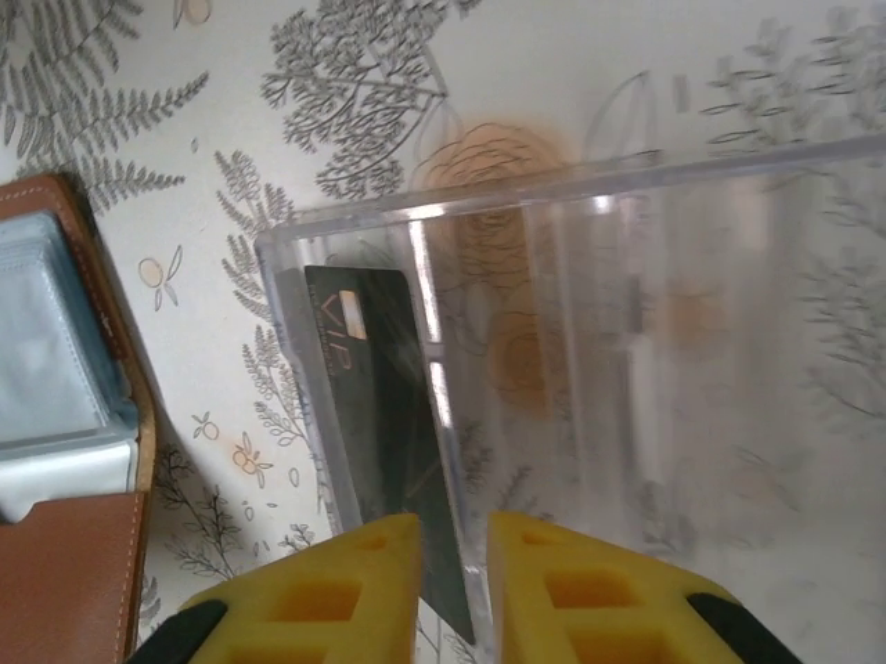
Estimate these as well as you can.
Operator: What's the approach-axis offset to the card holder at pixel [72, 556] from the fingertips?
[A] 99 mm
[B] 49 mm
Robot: B
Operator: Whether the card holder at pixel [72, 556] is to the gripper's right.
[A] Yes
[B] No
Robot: B
